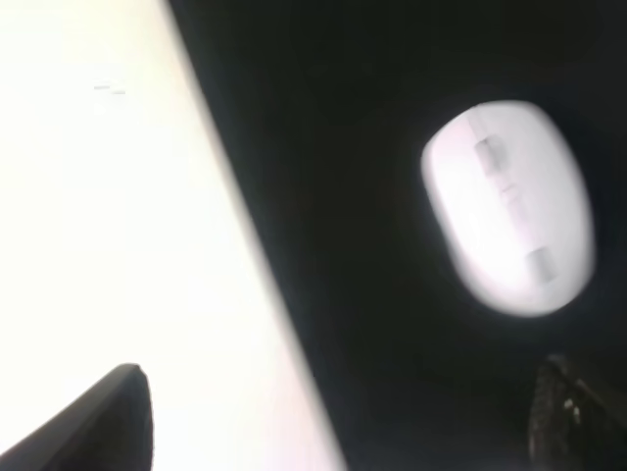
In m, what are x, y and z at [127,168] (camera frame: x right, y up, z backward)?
(-0.096, 0.033, -0.312)

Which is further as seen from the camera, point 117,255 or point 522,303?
point 117,255

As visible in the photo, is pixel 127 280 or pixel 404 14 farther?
pixel 127 280

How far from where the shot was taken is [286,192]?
299 millimetres

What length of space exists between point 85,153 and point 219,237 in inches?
3.22

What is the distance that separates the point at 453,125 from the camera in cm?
27.1

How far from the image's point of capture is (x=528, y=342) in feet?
0.977

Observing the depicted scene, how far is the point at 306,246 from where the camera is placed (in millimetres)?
302

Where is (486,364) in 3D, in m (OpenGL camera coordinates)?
(0.088, -0.067, -0.302)

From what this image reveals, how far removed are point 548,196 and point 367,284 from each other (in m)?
0.095

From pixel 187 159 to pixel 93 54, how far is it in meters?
0.069

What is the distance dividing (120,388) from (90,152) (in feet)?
0.782

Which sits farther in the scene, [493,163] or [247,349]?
[247,349]

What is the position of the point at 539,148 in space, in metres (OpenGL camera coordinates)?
(0.098, 0.036, -0.259)

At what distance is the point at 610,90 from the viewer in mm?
278

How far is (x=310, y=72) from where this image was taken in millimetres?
288

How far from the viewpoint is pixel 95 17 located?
0.984 feet

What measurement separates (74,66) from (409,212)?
0.184 meters

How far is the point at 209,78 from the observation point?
0.293 metres

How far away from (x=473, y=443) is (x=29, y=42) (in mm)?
305

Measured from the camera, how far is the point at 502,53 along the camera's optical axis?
0.919 ft
